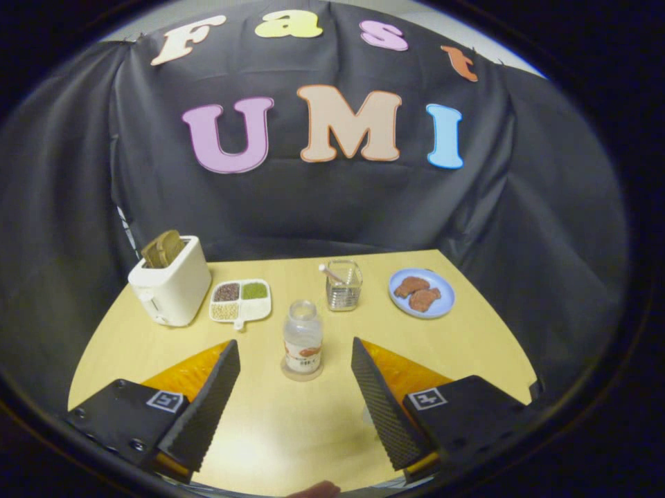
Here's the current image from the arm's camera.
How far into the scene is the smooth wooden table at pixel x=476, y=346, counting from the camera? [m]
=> 0.407m
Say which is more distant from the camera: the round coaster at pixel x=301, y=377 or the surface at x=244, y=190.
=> the surface at x=244, y=190
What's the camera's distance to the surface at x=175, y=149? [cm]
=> 53.5cm
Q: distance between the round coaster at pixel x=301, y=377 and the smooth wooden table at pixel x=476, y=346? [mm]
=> 405mm
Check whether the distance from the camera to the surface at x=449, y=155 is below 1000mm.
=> yes
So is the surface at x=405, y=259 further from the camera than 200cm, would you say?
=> no
